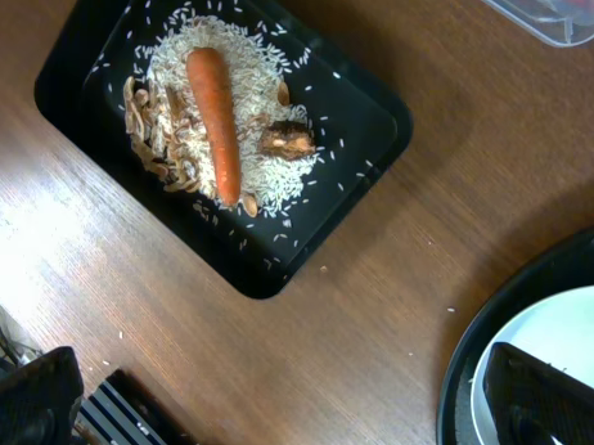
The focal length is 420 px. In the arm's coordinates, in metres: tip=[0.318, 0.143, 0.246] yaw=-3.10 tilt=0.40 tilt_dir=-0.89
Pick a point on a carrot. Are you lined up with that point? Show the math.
Carrot: pixel (206, 68)
Going straight down, the gripper lands at: (362, 219)
Gap right in the picture ≈ -0.119 m
Gap up in the picture ≈ 0.116 m
Picture right, in the arm's axes = (cos(yaw), sin(yaw)) = (cos(-3.10), sin(-3.10)) = (-0.999, -0.042)
Picture up, in the arm's axes = (-sin(yaw), cos(yaw)) = (0.042, -0.999)
Move = gap right * picture right + gap up * picture up = -0.119 * (-0.999, -0.042) + 0.116 * (0.042, -0.999) = (0.124, -0.111) m
New position = tip + move = (0.318, 0.143) + (0.124, -0.111) = (0.442, 0.032) m
Distance to move = sqrt(0.124^2 + (-0.111)^2) = 0.166 m
Lined up (within 0.02 m)? 0.166 >= 0.02, so no
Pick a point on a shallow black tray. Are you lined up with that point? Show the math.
Shallow black tray: pixel (93, 62)
Going straight down, the gripper lands at: (362, 219)
Gap right in the picture ≈ -0.242 m
Gap up in the picture ≈ 0.133 m
Picture right, in the arm's axes = (cos(yaw), sin(yaw)) = (cos(-3.10), sin(-3.10)) = (-0.999, -0.042)
Picture up, in the arm's axes = (-sin(yaw), cos(yaw)) = (0.042, -0.999)
Move = gap right * picture right + gap up * picture up = -0.242 * (-0.999, -0.042) + 0.133 * (0.042, -0.999) = (0.247, -0.123) m
New position = tip + move = (0.318, 0.143) + (0.247, -0.123) = (0.565, 0.020) m
Distance to move = sqrt(0.247^2 + (-0.123)^2) = 0.276 m
Lined up (within 0.02 m)? 0.276 >= 0.02, so no
